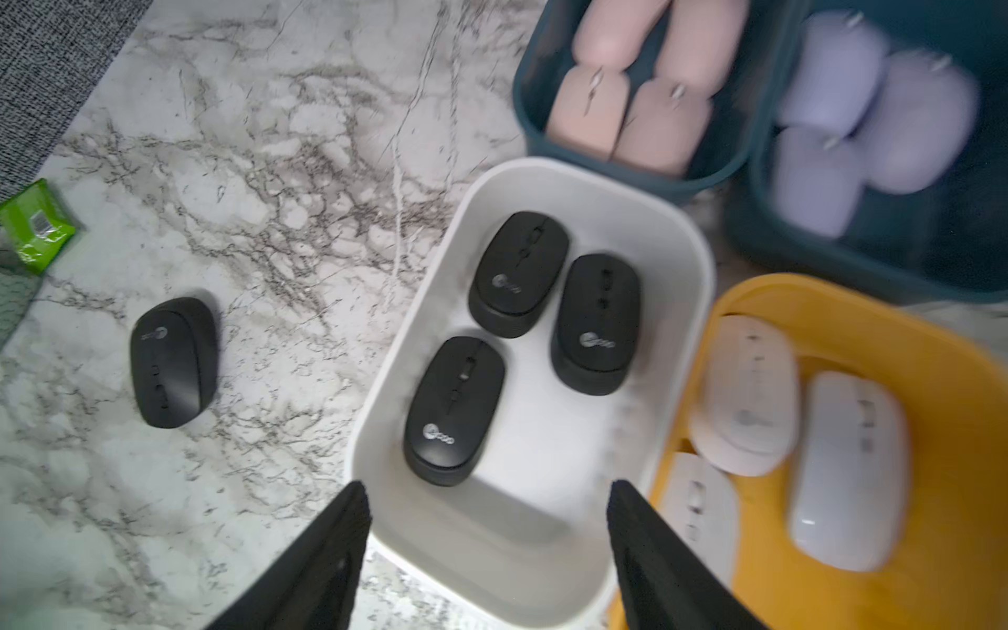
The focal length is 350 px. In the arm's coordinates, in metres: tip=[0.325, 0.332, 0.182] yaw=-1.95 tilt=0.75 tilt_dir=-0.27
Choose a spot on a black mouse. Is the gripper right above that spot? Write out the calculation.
Black mouse: pixel (453, 405)
Spot straight below the gripper: (518, 449)
Error right in the image ≈ -0.042 m
Error up in the image ≈ 0.028 m
Image right, in the arm's axes = (cos(yaw), sin(yaw)) = (cos(-1.95), sin(-1.95)) = (-0.370, -0.929)
Image up, in the arm's axes = (-sin(yaw), cos(yaw)) = (0.929, -0.370)
Move = error right × image right + error up × image up = -0.042 × (-0.370, -0.929) + 0.028 × (0.929, -0.370) = (0.042, 0.029) m
Goal = tip + move = (0.325, 0.332) + (0.042, 0.029) = (0.367, 0.361) m
Distance to move = √(0.042² + 0.029²) = 0.051 m
Lined up (within 0.02 m)? 0.051 ≥ 0.02, so no
